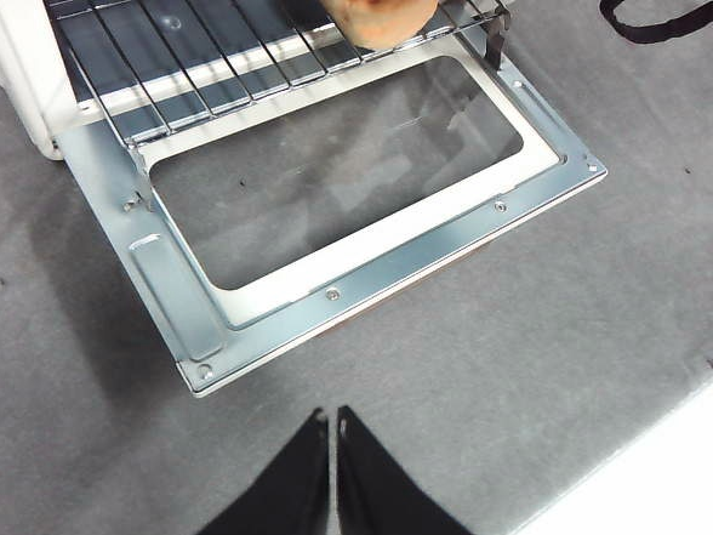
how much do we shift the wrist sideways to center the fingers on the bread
Right 0.024 metres.
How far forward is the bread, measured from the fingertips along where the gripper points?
0.228 metres.
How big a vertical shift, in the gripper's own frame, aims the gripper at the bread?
Up 0.103 metres.
